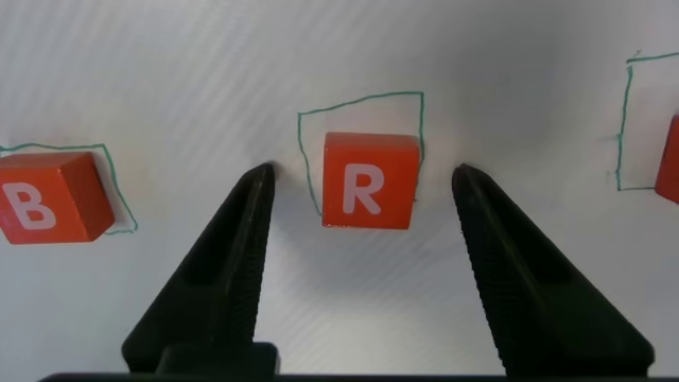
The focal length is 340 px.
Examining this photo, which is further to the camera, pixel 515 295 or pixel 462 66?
pixel 462 66

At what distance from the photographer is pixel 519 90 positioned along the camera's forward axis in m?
0.11

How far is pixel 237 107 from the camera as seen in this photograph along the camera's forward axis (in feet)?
0.37

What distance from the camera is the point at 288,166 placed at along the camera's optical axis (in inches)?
4.83

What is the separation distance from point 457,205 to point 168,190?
0.345ft

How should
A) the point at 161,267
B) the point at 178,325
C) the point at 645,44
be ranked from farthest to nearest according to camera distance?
the point at 161,267
the point at 645,44
the point at 178,325

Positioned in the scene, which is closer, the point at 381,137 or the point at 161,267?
the point at 381,137

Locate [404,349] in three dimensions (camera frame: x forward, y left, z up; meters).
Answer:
(0.160, -0.034, -0.075)

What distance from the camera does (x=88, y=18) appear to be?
4.05 inches

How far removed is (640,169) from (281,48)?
132mm

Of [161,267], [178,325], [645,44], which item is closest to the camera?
[178,325]

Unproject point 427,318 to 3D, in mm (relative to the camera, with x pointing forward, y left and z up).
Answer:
(152, -42, -57)

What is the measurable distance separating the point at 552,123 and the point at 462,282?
0.232 feet

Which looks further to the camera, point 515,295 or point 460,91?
point 460,91

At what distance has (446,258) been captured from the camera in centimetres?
13.9

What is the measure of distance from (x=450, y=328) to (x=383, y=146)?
9.8 cm

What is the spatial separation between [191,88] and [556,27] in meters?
0.12

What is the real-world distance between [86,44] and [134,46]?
0.049ft

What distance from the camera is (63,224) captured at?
0.383ft

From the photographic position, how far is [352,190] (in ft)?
0.36

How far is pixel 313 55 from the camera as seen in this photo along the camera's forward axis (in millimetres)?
107

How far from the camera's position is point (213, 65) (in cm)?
10.8

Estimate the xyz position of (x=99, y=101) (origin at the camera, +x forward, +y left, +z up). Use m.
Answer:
(0.114, 0.078, 0.030)
